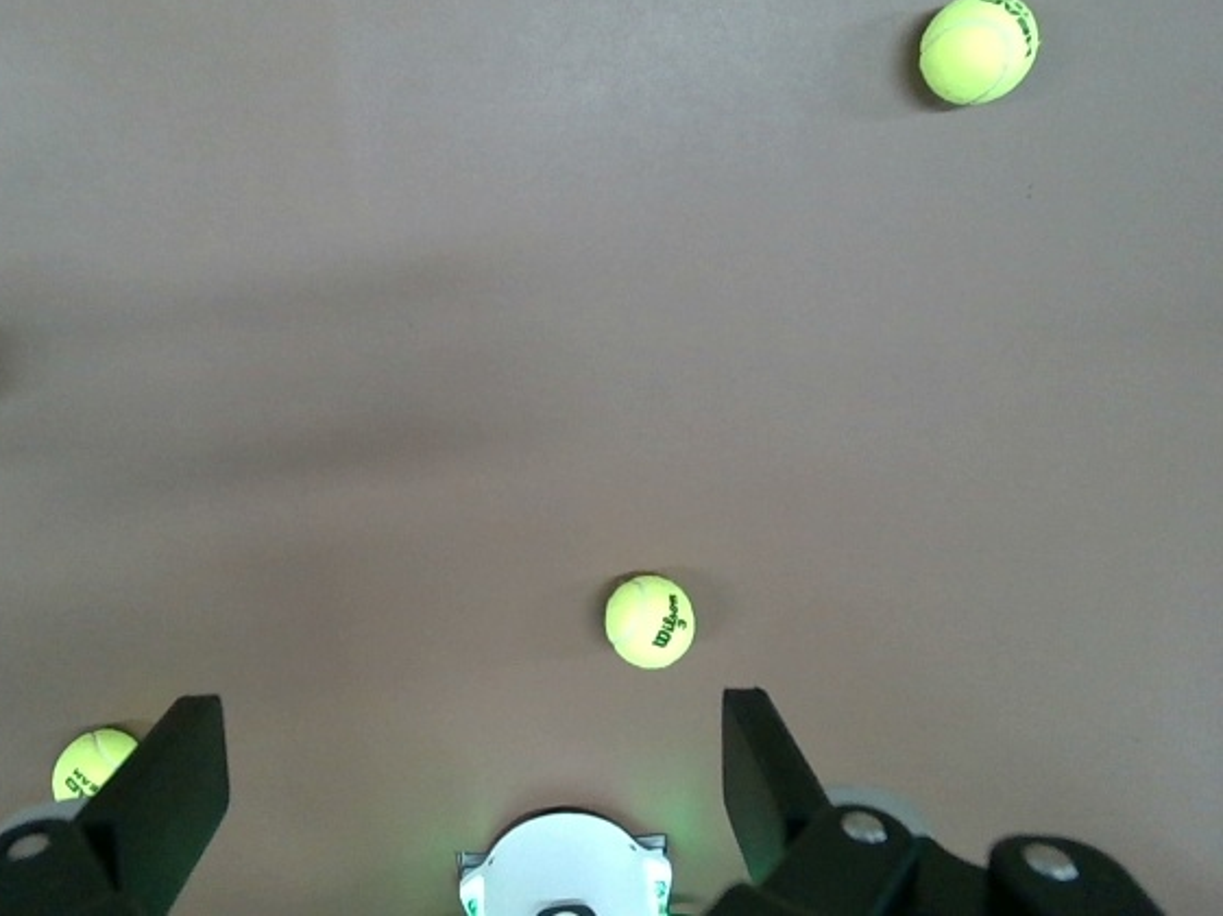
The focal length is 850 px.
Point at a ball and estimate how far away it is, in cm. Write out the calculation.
Position in the image: (977, 49)
Endpoints: (942, 10), (1016, 84)
Span in the image = √((1016 − 942)² + (84 − 10)²) = 105 px
Actual span ≈ 6.6 cm
Distance from the camera = focal length × actual span ÷ span in the image = 850 × 6.6 ÷ 105 = 53.4 cm
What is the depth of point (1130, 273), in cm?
61.1
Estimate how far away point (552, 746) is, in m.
0.73
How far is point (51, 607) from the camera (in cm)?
68.2
